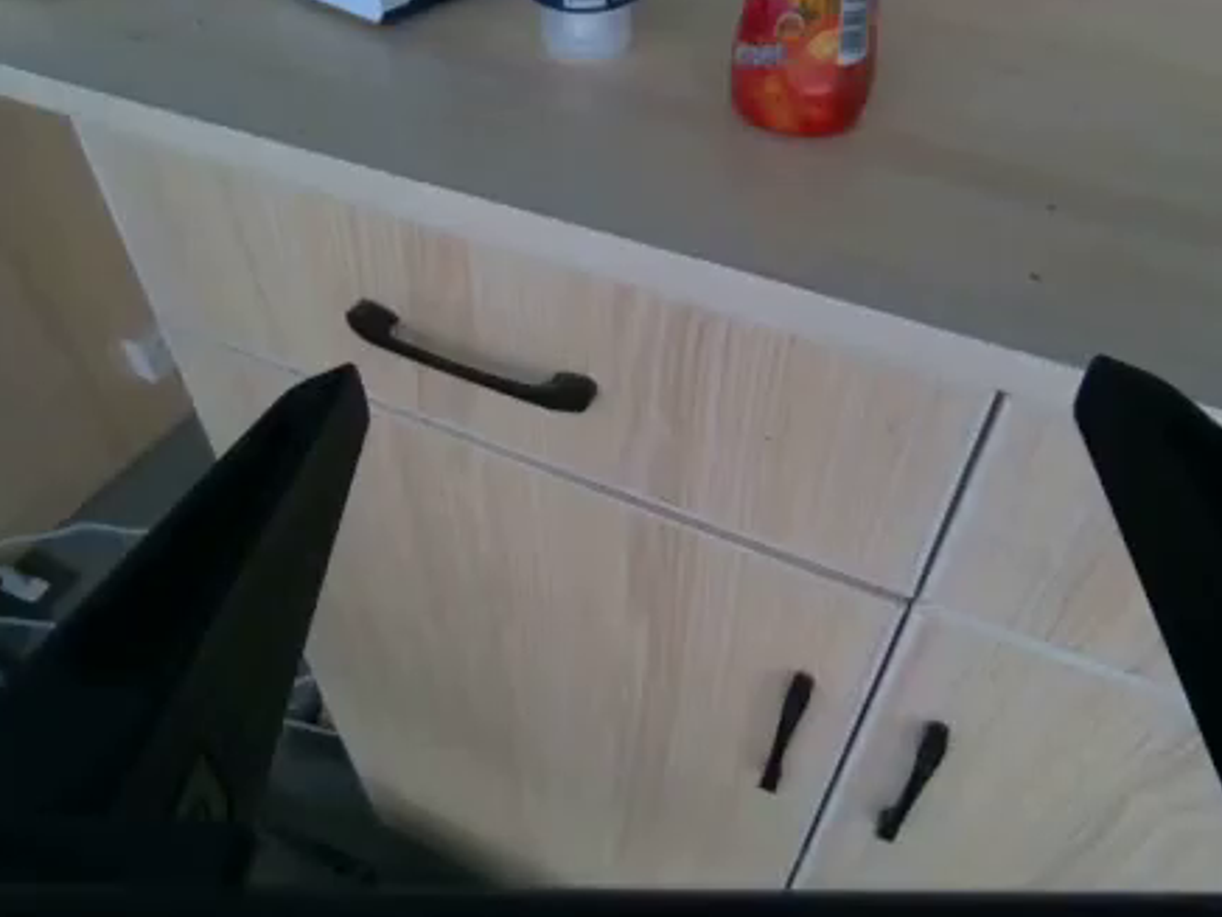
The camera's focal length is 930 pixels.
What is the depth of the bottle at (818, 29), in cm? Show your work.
Actual size ≈ 6.0 cm
Endpoints: (740, 25), (879, 33)
Size in pixels = √((879 − 740)² + (33 − 25)²) = 139 px
Distance from the camera = focal length × actual size / size in pixels = 930 × 6.0 / 139 = 40.1 cm
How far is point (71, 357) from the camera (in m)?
1.36
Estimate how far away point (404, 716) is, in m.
0.87
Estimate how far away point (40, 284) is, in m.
1.28
